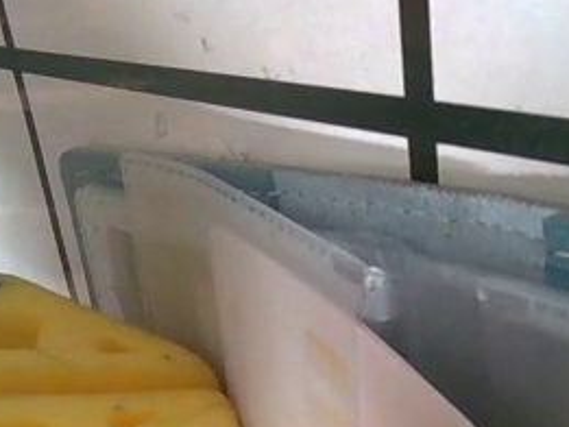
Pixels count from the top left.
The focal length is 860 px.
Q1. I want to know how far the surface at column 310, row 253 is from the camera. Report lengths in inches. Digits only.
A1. 4

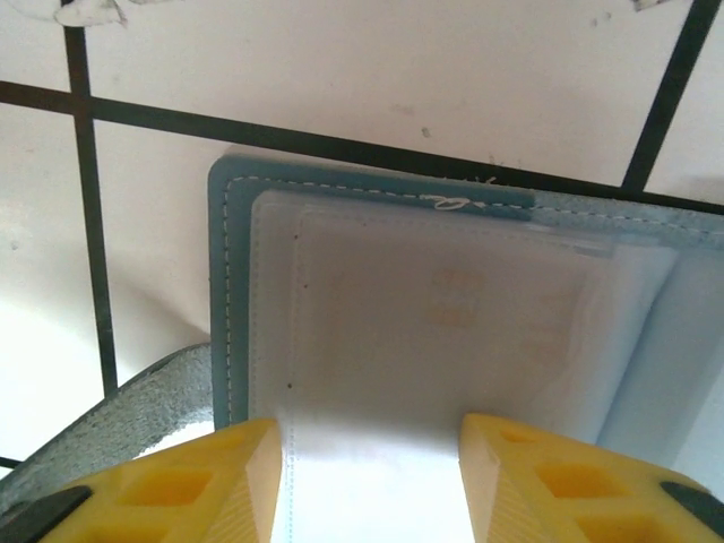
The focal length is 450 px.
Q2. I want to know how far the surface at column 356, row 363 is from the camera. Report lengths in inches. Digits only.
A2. 3

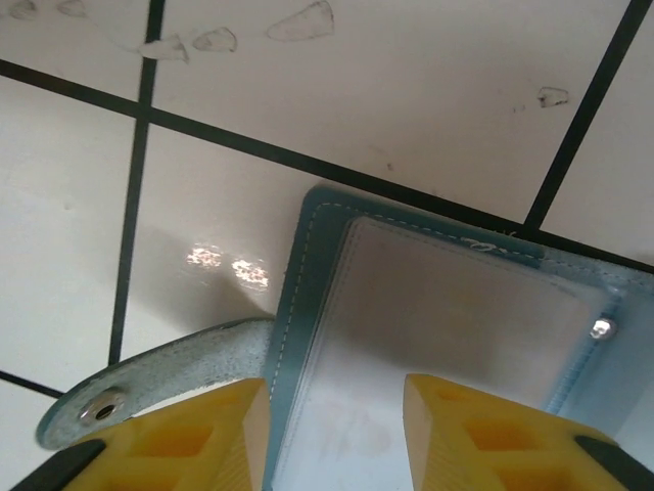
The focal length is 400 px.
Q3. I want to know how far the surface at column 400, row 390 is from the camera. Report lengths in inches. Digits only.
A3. 4

